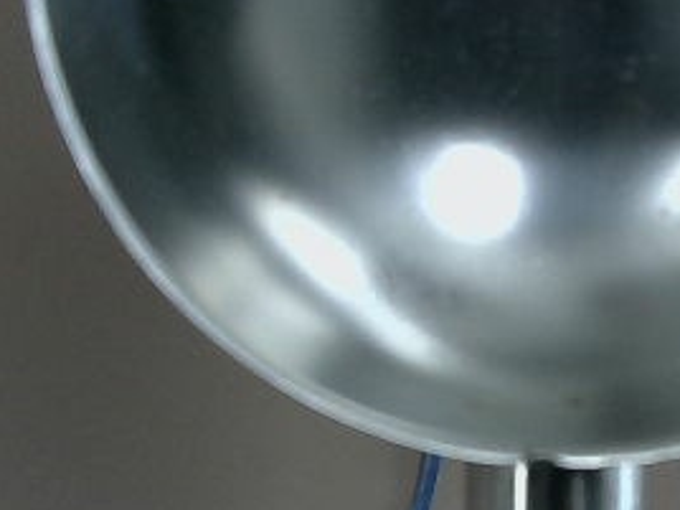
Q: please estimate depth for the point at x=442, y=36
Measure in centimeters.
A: 13.9 centimeters
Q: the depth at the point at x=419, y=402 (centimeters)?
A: 12.2 centimeters
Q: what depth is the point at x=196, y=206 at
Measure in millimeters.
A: 131 millimeters
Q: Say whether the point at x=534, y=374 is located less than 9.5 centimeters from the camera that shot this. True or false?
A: False
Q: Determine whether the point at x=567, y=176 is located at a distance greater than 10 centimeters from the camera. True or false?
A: True
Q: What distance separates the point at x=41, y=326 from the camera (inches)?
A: 14.6 inches
